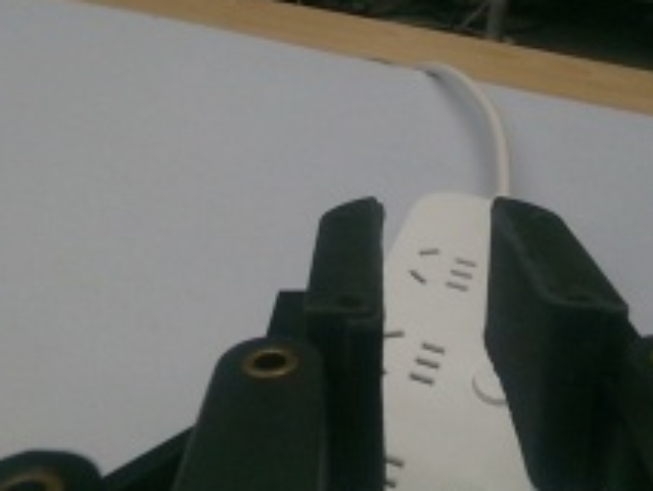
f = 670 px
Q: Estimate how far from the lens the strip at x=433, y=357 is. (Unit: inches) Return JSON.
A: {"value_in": 8.3}
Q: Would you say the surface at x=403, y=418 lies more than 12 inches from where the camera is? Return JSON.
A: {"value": false}
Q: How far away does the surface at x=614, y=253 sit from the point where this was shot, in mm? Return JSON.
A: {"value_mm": 287}
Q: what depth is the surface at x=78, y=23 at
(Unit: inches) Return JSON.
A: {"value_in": 18.2}
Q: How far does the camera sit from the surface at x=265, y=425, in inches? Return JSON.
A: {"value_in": 2.4}
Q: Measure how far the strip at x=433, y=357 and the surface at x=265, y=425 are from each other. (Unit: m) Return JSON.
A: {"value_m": 0.156}
